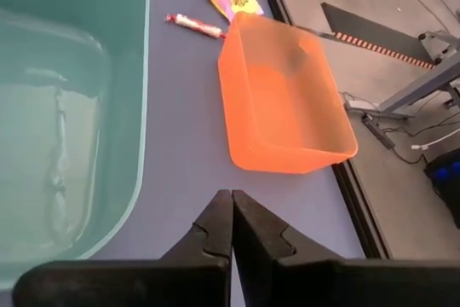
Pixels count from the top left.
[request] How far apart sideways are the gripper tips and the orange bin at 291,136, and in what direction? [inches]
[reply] Something like 3.9 in right.
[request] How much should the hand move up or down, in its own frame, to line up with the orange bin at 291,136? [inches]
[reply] You'd move 1.9 in down.
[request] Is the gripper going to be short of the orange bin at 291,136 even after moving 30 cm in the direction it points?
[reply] No
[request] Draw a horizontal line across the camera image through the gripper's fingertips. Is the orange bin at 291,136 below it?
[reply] No.
